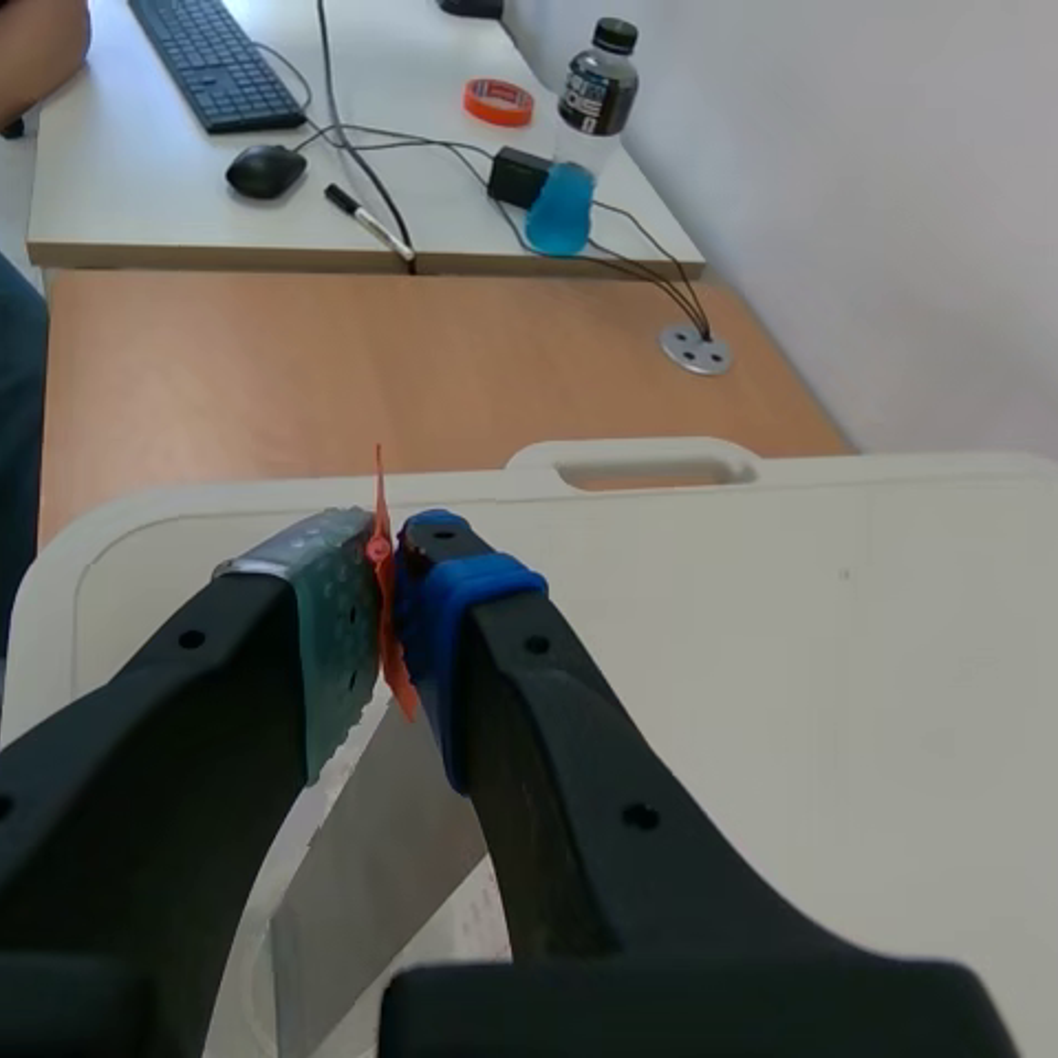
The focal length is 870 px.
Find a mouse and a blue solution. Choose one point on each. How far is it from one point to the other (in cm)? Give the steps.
Mouse: pixel (263, 170), depth ≈ 85.0 cm
Blue solution: pixel (560, 214), depth ≈ 88.3 cm
Offset across the image ≈ 30.0 cm
Depth offset = 88.3 - 85.0 = 3.3 cm
Total distance = sqrt(offset across the image^2 + depth offset^2) = sqrt(30.0^2 + 3.3^2) = 30.2 cm
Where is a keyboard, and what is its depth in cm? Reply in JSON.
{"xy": [219, 67], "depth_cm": 99.1}
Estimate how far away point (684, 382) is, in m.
0.82
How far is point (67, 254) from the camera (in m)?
0.76
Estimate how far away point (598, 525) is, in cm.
36.8
